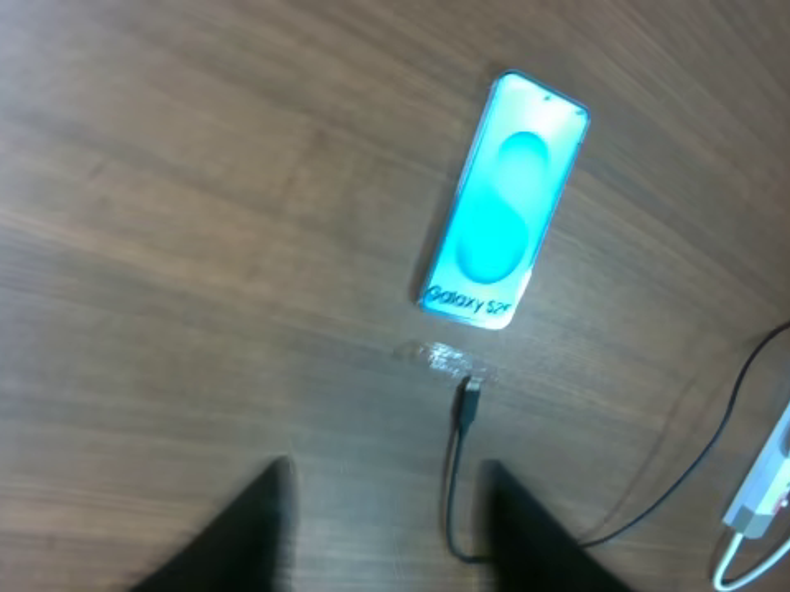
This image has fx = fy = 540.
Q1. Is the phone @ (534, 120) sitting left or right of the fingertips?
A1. right

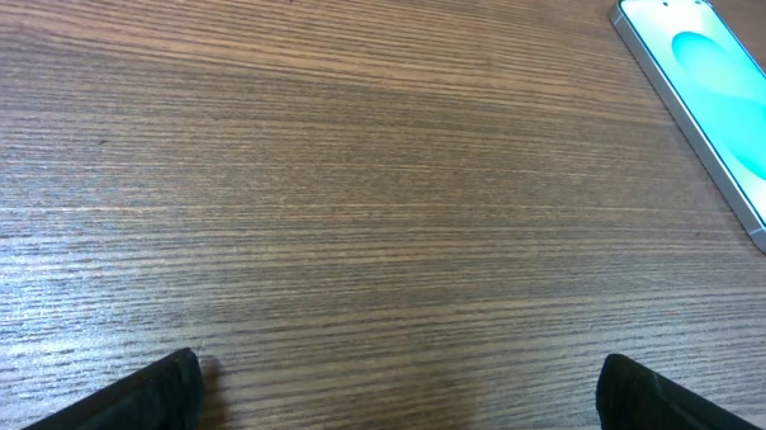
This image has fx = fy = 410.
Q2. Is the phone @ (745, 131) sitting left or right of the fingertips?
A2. right

